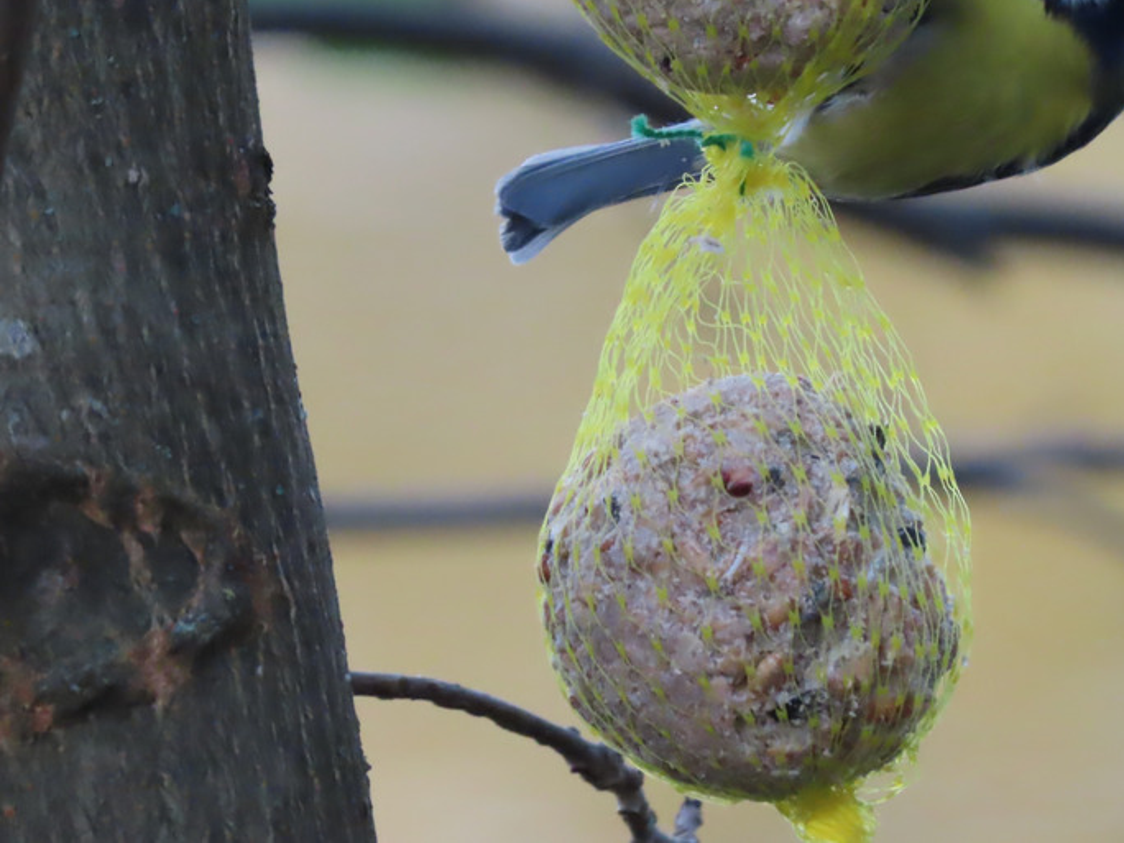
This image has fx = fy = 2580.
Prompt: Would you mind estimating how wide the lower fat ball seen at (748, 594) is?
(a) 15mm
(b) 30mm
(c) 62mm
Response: c

